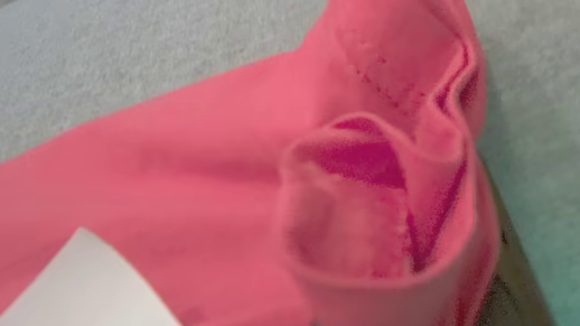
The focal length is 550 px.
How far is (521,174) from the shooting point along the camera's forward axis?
0.11 meters

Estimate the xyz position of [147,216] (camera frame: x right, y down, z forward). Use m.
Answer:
(-0.029, 0.011, 0.130)

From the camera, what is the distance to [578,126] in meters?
0.11

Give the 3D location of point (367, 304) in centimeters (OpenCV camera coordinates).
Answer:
(0.9, 1.5, 6.2)

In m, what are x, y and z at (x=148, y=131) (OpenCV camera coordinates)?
(-0.033, -0.008, 0.147)

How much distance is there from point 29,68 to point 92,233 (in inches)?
4.61

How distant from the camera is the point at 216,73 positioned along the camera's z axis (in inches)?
6.73

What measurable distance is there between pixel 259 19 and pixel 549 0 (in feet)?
0.30

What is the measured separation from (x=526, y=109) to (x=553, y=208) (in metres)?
0.03

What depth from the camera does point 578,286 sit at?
0.304 ft

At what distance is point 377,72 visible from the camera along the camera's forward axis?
3.97 inches

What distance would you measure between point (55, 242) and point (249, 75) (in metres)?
0.06

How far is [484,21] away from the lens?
136 mm

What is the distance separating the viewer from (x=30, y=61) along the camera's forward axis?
0.23 meters

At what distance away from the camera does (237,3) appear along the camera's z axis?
0.625 ft

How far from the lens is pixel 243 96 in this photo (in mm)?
138
